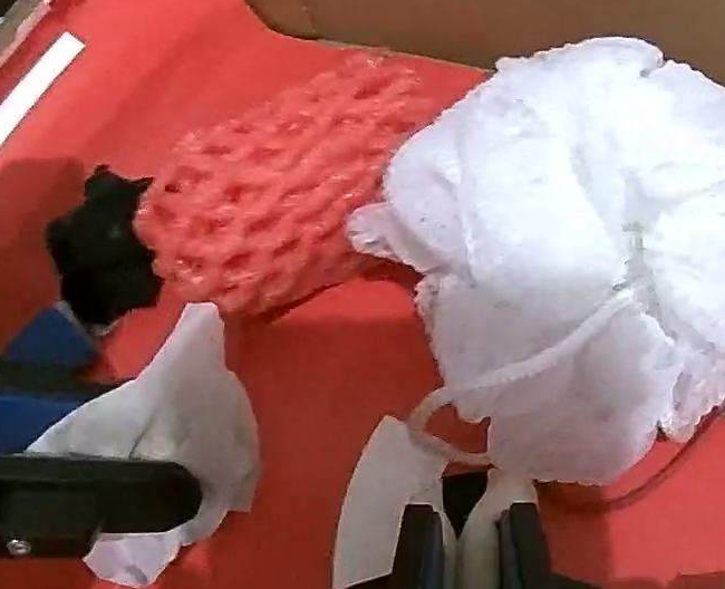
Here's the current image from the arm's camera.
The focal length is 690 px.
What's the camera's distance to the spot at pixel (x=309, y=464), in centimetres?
16.3 centimetres
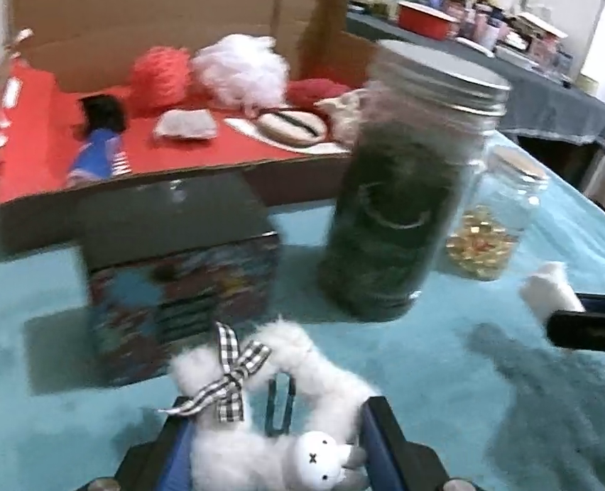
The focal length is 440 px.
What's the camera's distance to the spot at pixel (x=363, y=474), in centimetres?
10.3 centimetres
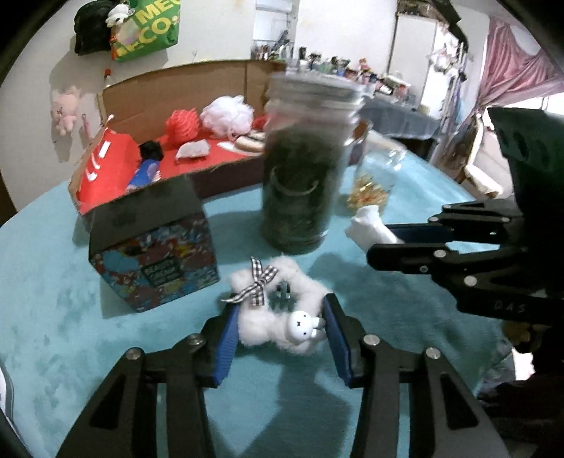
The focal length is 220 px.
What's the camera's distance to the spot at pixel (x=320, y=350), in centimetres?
12.1 centimetres
